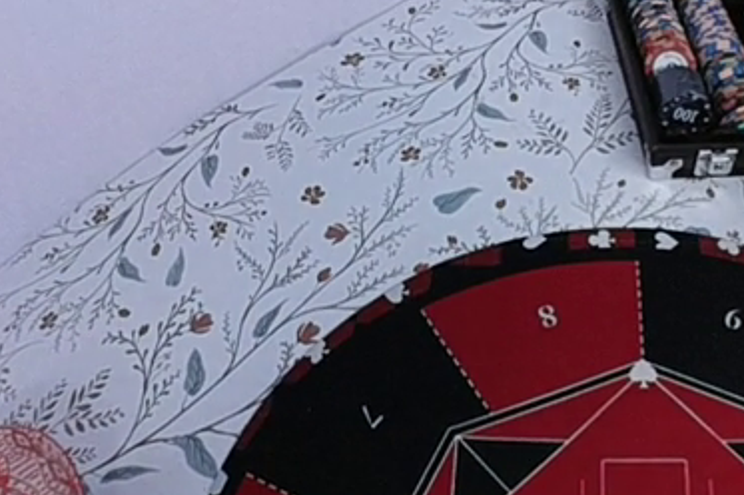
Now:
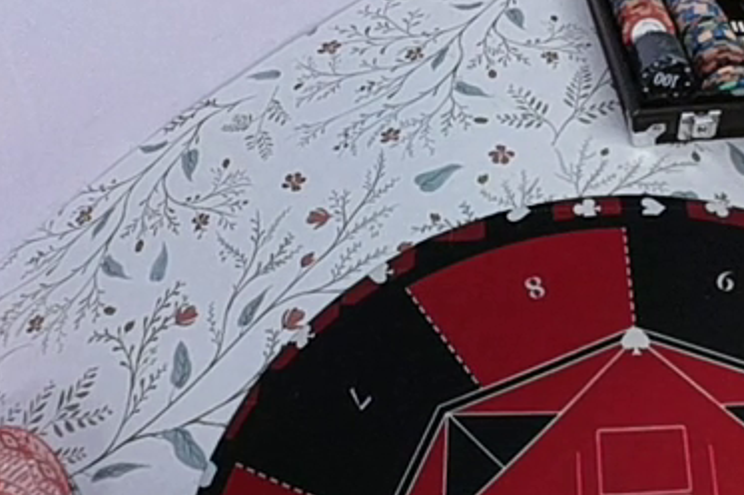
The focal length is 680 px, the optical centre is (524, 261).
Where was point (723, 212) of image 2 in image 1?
[734, 250]
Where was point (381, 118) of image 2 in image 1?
[402, 136]
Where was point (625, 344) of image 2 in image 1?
[633, 376]
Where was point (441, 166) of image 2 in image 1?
[460, 189]
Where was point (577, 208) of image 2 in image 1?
[592, 239]
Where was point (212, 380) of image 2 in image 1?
[225, 389]
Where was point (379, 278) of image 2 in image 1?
[395, 298]
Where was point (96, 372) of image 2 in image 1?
[109, 373]
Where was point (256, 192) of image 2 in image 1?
[274, 203]
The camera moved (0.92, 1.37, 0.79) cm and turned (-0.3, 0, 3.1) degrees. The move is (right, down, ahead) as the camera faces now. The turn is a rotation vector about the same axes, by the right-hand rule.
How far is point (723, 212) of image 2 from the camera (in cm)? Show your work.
Match in image 1: (734, 250)
Lens distortion: small
With the camera's turn undone = (734, 250) rotated by (0.3, 0, -3.1) degrees = (733, 235)
Parallax in y = 235 - 212 = 23 px
Pixels from centre = 235 - 261 = -26 px
Depth = (focal length · move down - pixels from centre · move ahead) / parallax = (680 · 1.37 - (-26) · 0.79) / 23 = (931.6 - (-20.54)) / 23 = 952.14 / 23 = 41.4 cm
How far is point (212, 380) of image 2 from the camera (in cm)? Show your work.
Match in image 1: (225, 389)
Lens distortion: too large to triangulate
Depth ≈ 36.0 cm
